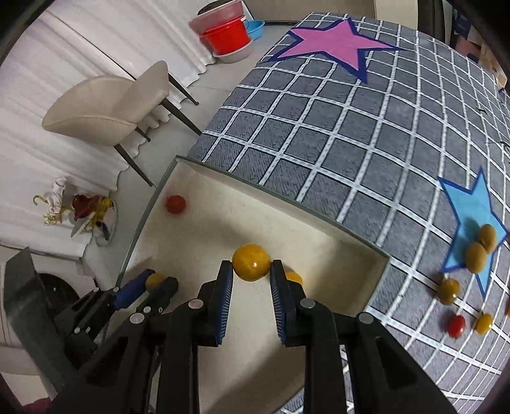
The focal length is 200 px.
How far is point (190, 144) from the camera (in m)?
1.025
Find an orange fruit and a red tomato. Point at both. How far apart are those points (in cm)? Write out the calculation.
Orange fruit: pixel (250, 259), depth ≈ 11.4 cm
Red tomato: pixel (176, 203), depth ≈ 19.2 cm
Difference in the image plane ≈ 8.6 cm
Depth difference = 19.2 − 11.4 = 7.8 cm
Distance = √(difference in the image plane² + depth difference²) = √(8.6² + 7.8²) = 11.6 cm
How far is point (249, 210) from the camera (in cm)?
17.6
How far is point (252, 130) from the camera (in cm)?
20.1
